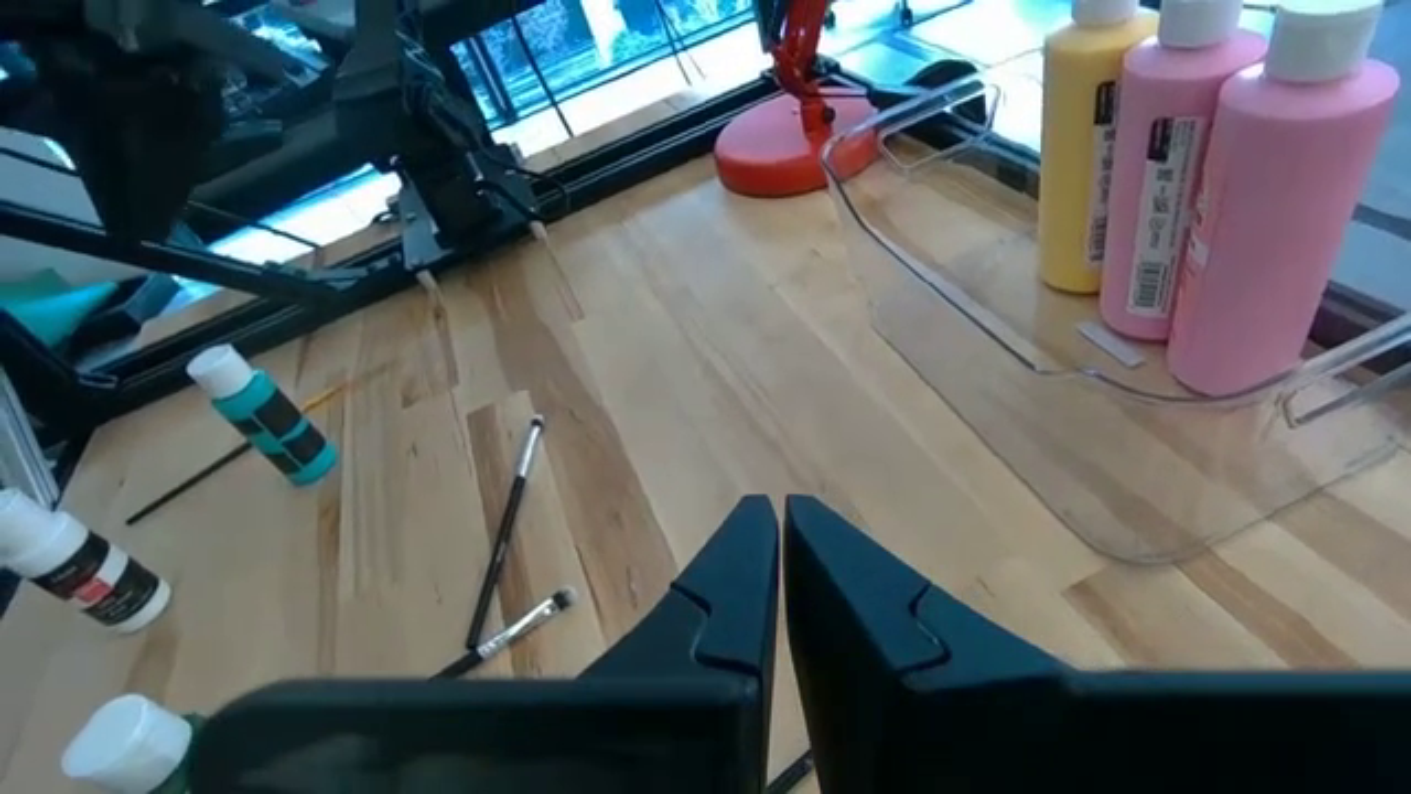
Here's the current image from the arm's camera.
**Question:** Which lies at the greater depth: the small teal bottle seen at (252, 404) or the yellow bottle seen at (1085, 47)? Answer in a sentence.
**Answer:** The small teal bottle is deeper.

**Question:** Teleop here, how wide is the small teal bottle seen at (252, 404) so I can set the jaws? Tell me briefly.
**Answer:** About 1.2 in.

**Question:** Please, the length of the small teal bottle seen at (252, 404)? Answer in a sentence.
**Answer:** I'd say 4.0 in.

